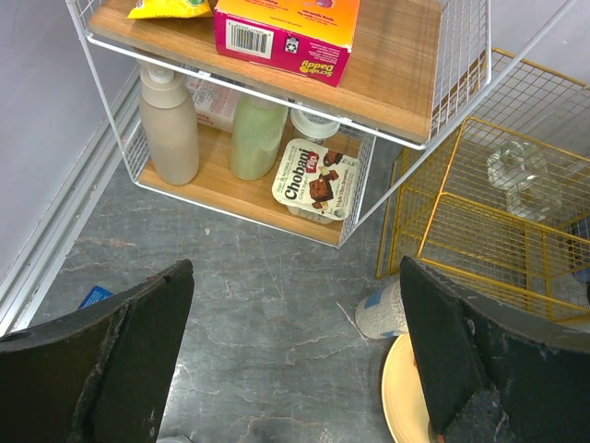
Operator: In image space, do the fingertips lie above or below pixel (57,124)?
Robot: below
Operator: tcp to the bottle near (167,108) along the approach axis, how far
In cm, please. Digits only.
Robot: 25.3
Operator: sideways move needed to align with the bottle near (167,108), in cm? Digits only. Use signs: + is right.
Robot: -13.5
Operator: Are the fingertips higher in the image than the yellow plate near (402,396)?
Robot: yes
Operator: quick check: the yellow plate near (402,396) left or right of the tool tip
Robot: right
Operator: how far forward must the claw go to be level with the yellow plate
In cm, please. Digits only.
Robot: 4.4
